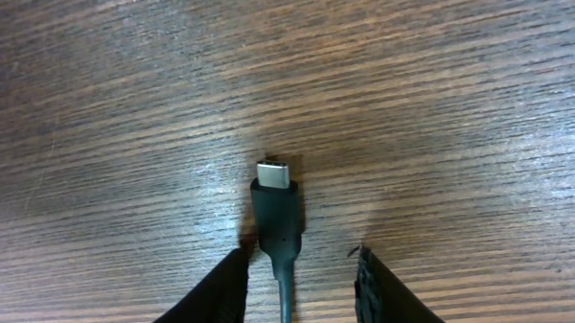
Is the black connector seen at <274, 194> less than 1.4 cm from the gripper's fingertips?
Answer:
nope
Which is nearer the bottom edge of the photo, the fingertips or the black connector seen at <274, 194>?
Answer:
the fingertips
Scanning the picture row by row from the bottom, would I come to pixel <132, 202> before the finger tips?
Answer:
nope
